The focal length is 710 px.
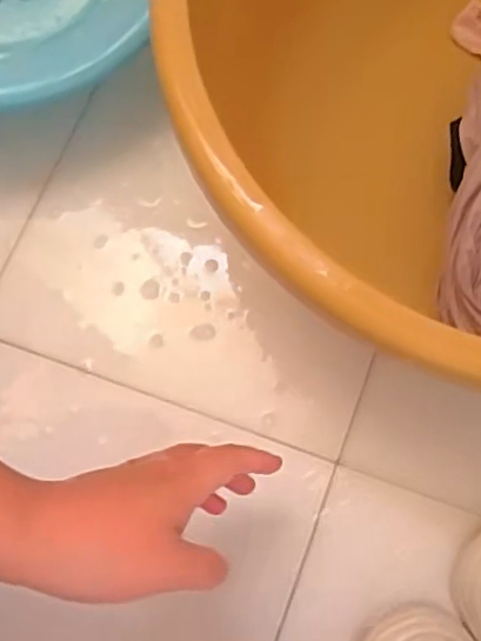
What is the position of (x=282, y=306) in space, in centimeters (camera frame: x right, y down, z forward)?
(3.4, -1.1, 55.1)

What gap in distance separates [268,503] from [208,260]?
0.625 feet

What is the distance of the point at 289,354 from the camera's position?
0.546 m

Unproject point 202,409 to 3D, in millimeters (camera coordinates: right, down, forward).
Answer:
(-27, 68, 539)

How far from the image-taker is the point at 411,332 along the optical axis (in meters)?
0.341

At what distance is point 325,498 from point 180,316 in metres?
0.176

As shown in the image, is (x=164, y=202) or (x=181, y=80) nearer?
(x=181, y=80)

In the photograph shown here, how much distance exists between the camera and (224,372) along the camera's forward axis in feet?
1.792

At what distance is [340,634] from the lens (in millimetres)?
485

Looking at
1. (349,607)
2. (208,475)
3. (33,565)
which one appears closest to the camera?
(33,565)

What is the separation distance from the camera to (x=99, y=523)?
336 millimetres

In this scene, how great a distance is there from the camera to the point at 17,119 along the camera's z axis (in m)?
0.622

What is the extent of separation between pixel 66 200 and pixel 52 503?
0.318 m

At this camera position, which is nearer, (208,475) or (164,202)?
(208,475)

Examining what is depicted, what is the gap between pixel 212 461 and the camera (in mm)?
398

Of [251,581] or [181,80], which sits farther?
[251,581]

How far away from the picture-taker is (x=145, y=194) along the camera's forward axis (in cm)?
57.5

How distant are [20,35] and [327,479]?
17.60 inches

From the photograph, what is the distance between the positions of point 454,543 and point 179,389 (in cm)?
23.1

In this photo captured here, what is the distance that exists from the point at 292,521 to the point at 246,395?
0.327ft

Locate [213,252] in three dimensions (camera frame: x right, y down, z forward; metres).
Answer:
(-0.019, -0.053, 0.558)

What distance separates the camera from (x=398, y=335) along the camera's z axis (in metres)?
0.345

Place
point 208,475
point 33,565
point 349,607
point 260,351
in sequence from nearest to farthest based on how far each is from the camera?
point 33,565
point 208,475
point 349,607
point 260,351
